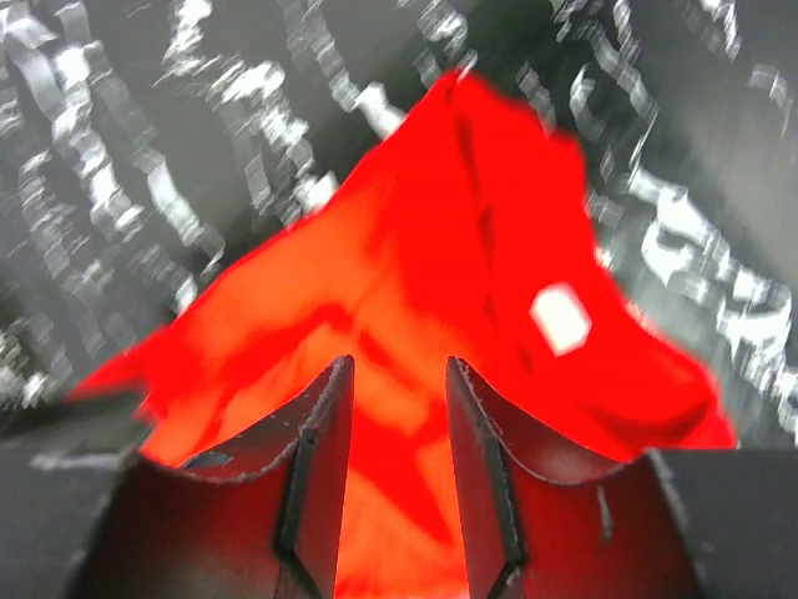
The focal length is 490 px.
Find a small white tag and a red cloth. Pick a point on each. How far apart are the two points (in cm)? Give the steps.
Small white tag: pixel (557, 312), depth ~ 23.4 cm
Red cloth: pixel (428, 258), depth ~ 24.7 cm
Offset in the image plane ~ 6.7 cm
Depth offset = 24.7 - 23.4 = 1.3 cm
Total distance = sqrt(offset in the image plane**2 + depth offset**2) = sqrt(6.7**2 + 1.3**2) = 6.8 cm
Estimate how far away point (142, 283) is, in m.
0.33
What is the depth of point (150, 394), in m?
0.33
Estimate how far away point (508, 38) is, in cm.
22.0
